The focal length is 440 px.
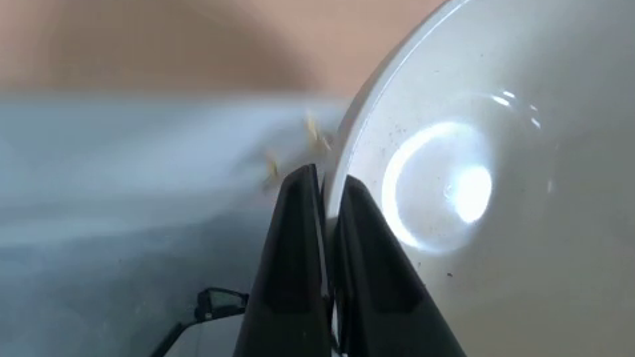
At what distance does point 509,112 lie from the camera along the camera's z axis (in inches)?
6.85

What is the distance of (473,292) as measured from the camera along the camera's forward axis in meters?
0.184

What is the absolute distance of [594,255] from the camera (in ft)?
0.595

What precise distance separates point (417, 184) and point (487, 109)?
39mm

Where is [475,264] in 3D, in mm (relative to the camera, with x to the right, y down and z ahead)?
(67, 37, 187)

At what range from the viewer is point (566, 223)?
184 mm

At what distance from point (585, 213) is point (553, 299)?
37 mm

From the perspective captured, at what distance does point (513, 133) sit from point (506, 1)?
2.27 inches

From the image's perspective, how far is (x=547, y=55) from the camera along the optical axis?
0.159 metres

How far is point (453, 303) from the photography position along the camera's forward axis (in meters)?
0.181

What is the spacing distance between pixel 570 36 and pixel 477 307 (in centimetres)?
10.7

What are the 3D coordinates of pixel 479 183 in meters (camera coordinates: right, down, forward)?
(0.066, 0.002, 0.182)

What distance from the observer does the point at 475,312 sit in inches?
7.14

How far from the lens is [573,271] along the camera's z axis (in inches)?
7.21

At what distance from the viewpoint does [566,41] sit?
0.155m

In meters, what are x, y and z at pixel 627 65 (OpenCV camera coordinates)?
(0.107, -0.039, 0.158)

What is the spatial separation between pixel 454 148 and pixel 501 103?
0.077 feet

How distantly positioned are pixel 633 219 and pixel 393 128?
10.4cm
